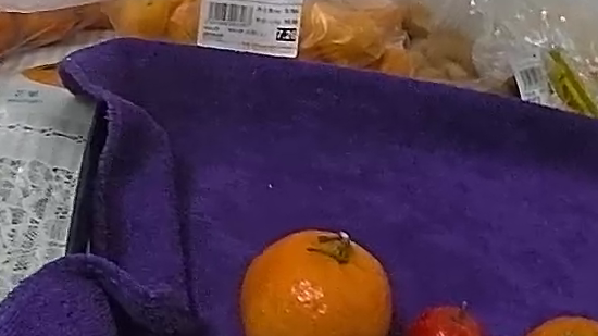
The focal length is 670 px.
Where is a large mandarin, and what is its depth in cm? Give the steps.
Position in the image: (318, 307)
Edges: (239, 318), (391, 297)
Size in pixels = √((391 − 239)² + (318 − 297)²) = 153 px
True size ≈ 4.3 cm
Depth = focal length × true size ÷ size in pixels = 670 × 4.3 ÷ 153 = 18.8 cm
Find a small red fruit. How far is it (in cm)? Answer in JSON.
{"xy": [443, 331], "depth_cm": 19.8}
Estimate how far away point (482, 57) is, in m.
0.335
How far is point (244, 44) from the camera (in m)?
0.347
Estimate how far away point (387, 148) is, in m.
0.307
